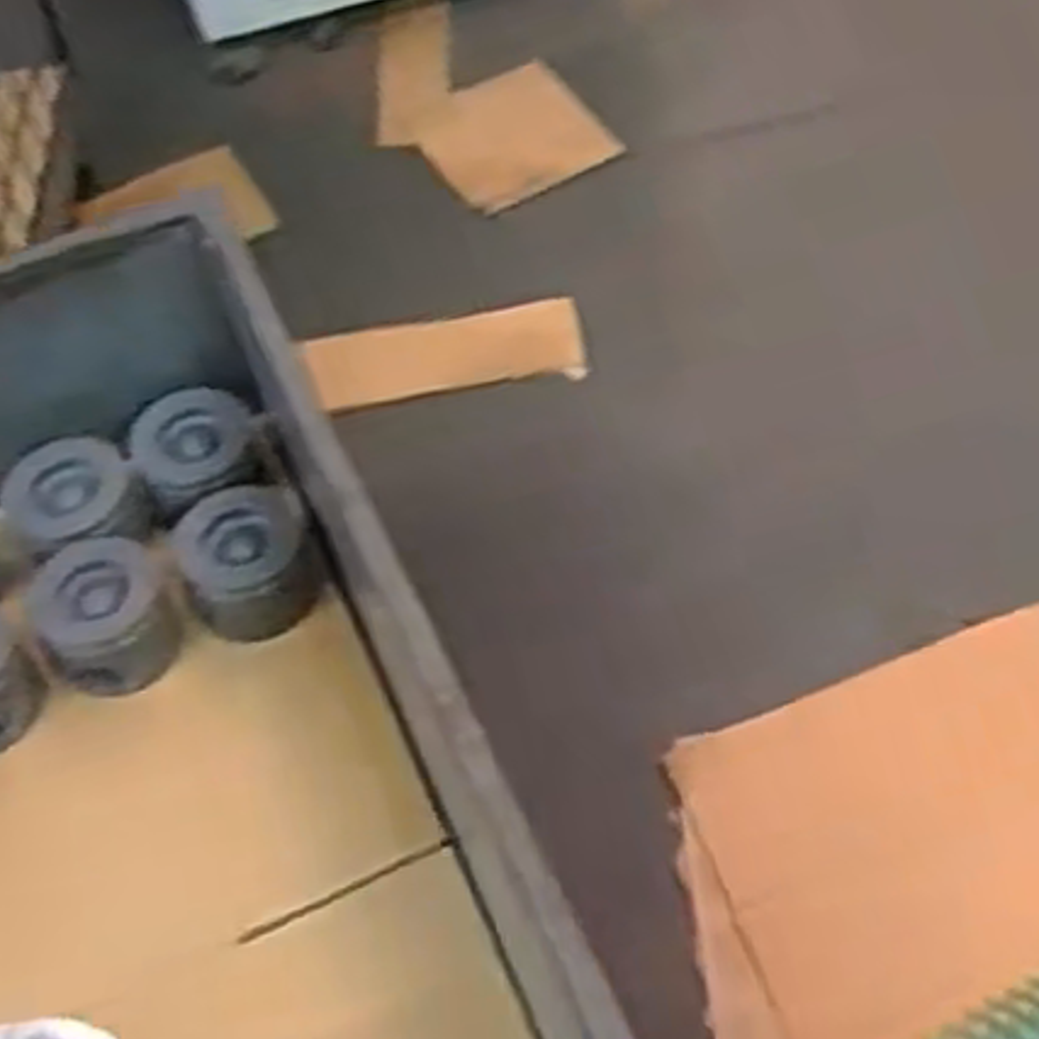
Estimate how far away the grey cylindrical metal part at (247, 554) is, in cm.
114.6
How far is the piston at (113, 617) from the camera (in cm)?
111.0
